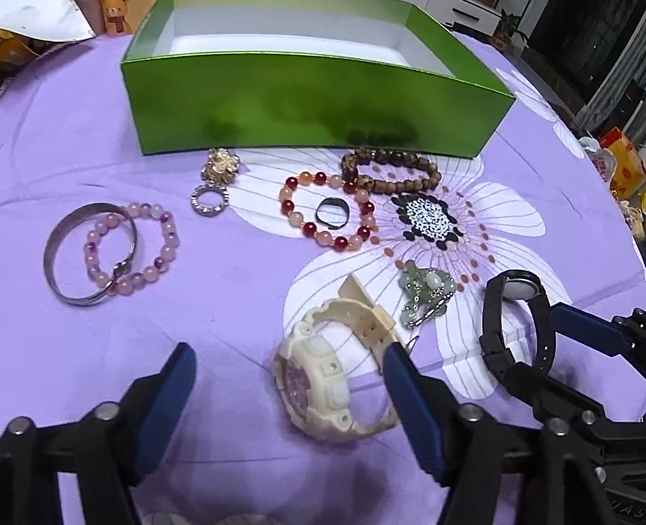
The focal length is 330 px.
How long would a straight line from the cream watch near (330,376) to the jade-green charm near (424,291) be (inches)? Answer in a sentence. The estimated distance from the jade-green charm near (424,291) to the cream watch near (330,376) is 3.3 inches.
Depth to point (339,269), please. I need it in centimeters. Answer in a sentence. Measured from the camera, point (339,269) is 18.0 centimeters away.
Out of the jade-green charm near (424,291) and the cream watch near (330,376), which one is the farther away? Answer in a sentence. For the jade-green charm near (424,291) versus the cream watch near (330,376), the deeper object is the jade-green charm.
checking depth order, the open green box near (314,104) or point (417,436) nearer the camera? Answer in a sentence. Of the open green box near (314,104) and point (417,436), the lower depth value goes to point (417,436).
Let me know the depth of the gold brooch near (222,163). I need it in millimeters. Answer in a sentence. The gold brooch near (222,163) is at a depth of 183 millimeters.
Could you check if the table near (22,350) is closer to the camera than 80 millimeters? no
